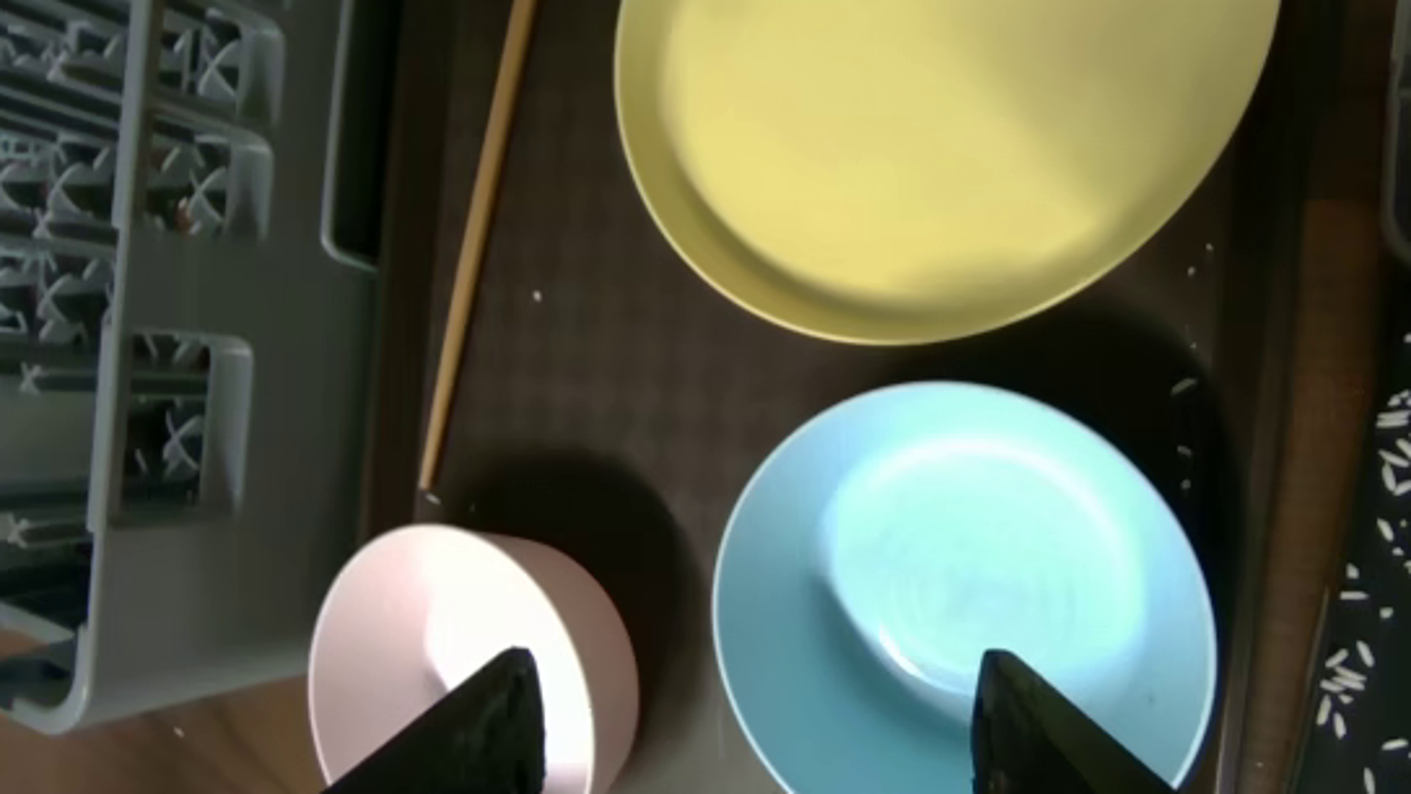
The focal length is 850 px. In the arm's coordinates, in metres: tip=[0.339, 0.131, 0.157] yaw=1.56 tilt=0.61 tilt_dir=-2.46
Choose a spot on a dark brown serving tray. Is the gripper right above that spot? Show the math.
Dark brown serving tray: pixel (636, 390)
Where the gripper would land: (975, 552)
Error right in the image ≈ -0.114 m
Error up in the image ≈ 0.048 m
Image right, in the arm's axes = (cos(yaw), sin(yaw)) = (cos(1.56), sin(1.56)) = (0.011, 1.000)
Image up, in the arm's axes = (-sin(yaw), cos(yaw)) = (-1.000, 0.011)
Move = error right * image right + error up * image up = -0.114 * (0.011, 1.000) + 0.048 * (-1.000, 0.011) = (-0.049, -0.113) m
New position = tip + move = (0.339, 0.131) + (-0.049, -0.113) = (0.290, 0.018) m
Length of the move = sqrt((-0.049)^2 + (-0.113)^2) = 0.123 m
Lined up (within 0.02 m)? 0.123 >= 0.02, so no
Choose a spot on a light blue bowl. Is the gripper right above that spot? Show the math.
Light blue bowl: pixel (948, 533)
Where the gripper would land: (975, 552)
Error right in the image ≈ -0.008 m
Error up in the image ≈ 0.005 m
Image right, in the arm's axes = (cos(yaw), sin(yaw)) = (cos(1.56), sin(1.56)) = (0.011, 1.000)
Image up, in the arm's axes = (-sin(yaw), cos(yaw)) = (-1.000, 0.011)
Move = error right * image right + error up * image up = -0.008 * (0.011, 1.000) + 0.005 * (-1.000, 0.011) = (-0.005, -0.008) m
New position = tip + move = (0.339, 0.131) + (-0.005, -0.008) = (0.334, 0.123) m
Length of the move = sqrt((-0.005)^2 + (-0.008)^2) = 0.009 m
Lined up (within 0.02 m)? 0.009 < 0.02, so yes
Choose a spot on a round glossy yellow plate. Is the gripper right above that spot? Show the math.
Round glossy yellow plate: pixel (929, 123)
Where the gripper would land: (975, 552)
Error right in the image ≈ -0.012 m
Error up in the image ≈ 0.125 m
Image right, in the arm's axes = (cos(yaw), sin(yaw)) = (cos(1.56), sin(1.56)) = (0.011, 1.000)
Image up, in the arm's axes = (-sin(yaw), cos(yaw)) = (-1.000, 0.011)
Move = error right * image right + error up * image up = -0.012 * (0.011, 1.000) + 0.125 * (-1.000, 0.011) = (-0.125, -0.011) m
New position = tip + move = (0.339, 0.131) + (-0.125, -0.011) = (0.214, 0.120) m
Length of the move = sqrt((-0.125)^2 + (-0.011)^2) = 0.125 m
Lined up (within 0.02 m)? 0.125 >= 0.02, so no
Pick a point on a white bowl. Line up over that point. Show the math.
White bowl: pixel (447, 595)
Where the gripper would land: (975, 552)
Error right in the image ≈ -0.186 m
Error up in the image ≈ -0.026 m
Image right, in the arm's axes = (cos(yaw), sin(yaw)) = (cos(1.56), sin(1.56)) = (0.011, 1.000)
Image up, in the arm's axes = (-sin(yaw), cos(yaw)) = (-1.000, 0.011)
Move = error right * image right + error up * image up = -0.186 * (0.011, 1.000) + (-0.026) * (-1.000, 0.011) = (0.024, -0.186) m
New position = tip + move = (0.339, 0.131) + (0.024, -0.186) = (0.363, -0.055) m
Length of the move = sqrt(0.024^2 + (-0.186)^2) = 0.188 m
Lined up before moving (within 0.02 m)? 0.188 >= 0.02, so no
